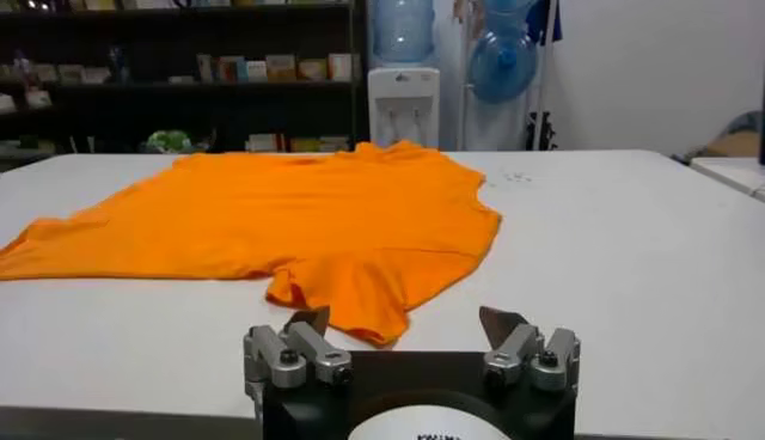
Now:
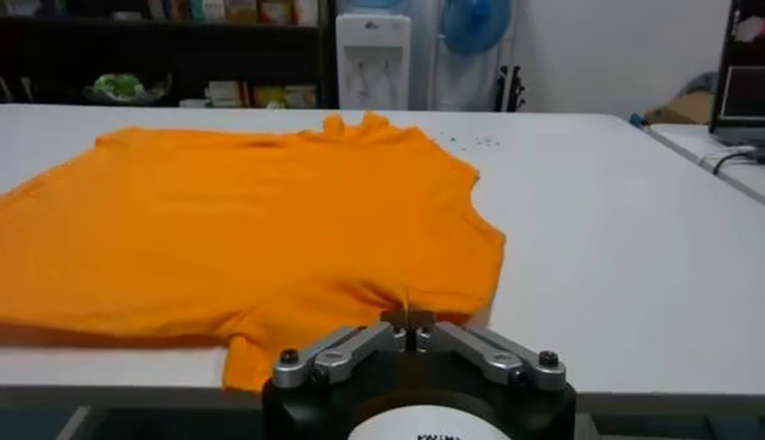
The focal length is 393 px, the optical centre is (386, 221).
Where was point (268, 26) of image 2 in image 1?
[305, 83]
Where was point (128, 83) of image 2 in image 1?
[177, 138]
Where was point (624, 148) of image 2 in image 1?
[665, 181]
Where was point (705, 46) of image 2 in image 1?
[745, 85]
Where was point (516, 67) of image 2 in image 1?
[546, 113]
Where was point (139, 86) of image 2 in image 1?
[186, 141]
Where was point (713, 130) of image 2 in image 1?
[763, 163]
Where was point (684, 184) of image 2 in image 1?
[736, 215]
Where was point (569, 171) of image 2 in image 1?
[606, 204]
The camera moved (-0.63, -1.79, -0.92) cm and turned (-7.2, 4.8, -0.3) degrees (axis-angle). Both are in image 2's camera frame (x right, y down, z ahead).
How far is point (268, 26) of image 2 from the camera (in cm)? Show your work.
In image 1: (305, 83)
Lens distortion: small
Without the rotation = (305, 83) rotated by (7.2, -4.8, 0.3) degrees = (265, 20)
Shift in y = 20 - 26 = -6 px, too small to triangulate
Depth by eye ≈ 163.8 cm
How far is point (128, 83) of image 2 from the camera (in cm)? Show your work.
In image 1: (177, 138)
Lens distortion: small
Without the rotation = (177, 138) rotated by (7.2, -4.8, 0.3) degrees = (124, 78)
Shift in y = 78 - 83 = -5 px, too small to triangulate
Depth by eye ≈ 177.9 cm
